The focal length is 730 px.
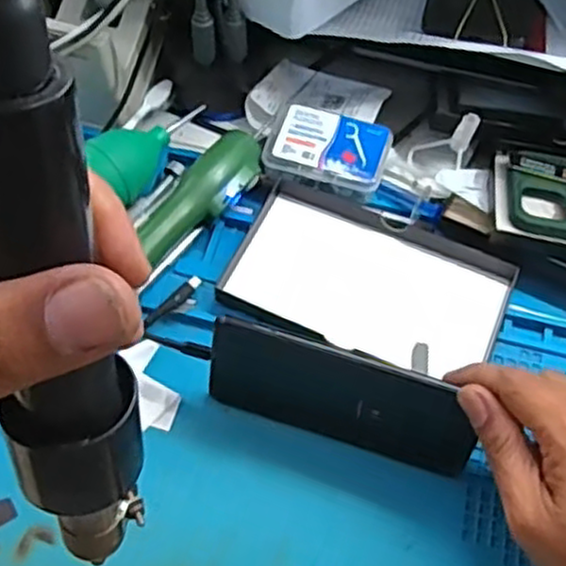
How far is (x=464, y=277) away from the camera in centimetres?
78.3

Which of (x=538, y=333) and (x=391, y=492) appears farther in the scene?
(x=538, y=333)

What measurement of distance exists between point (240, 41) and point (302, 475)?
0.304 metres

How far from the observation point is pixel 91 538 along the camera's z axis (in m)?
0.256

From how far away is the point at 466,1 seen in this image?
0.546 m

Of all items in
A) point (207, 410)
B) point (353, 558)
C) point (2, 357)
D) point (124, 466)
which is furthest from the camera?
point (207, 410)

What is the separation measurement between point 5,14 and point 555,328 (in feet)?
1.431

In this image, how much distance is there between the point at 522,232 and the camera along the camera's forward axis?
490mm

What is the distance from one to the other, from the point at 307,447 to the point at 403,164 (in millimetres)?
232

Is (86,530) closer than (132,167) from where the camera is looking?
Yes

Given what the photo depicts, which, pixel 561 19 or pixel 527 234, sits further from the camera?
pixel 561 19

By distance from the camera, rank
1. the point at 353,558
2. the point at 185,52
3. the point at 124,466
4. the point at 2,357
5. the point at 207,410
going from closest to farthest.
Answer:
the point at 2,357, the point at 124,466, the point at 353,558, the point at 207,410, the point at 185,52

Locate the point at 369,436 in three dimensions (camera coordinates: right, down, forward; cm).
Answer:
(5.2, 9.3, 44.9)

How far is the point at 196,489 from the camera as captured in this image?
435 millimetres

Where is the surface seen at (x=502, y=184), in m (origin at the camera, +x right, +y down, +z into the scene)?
(0.156, -0.071, 0.521)

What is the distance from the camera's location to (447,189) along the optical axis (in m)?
0.522

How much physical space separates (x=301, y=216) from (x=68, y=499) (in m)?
0.633

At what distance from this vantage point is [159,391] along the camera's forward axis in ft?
1.498

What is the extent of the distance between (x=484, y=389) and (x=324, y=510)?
0.123 m

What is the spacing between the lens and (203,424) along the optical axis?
45.5 centimetres

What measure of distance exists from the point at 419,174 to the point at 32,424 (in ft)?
1.343

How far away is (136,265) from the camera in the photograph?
0.628 feet

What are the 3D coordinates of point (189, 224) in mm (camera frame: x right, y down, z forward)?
(-63, -40, 494)
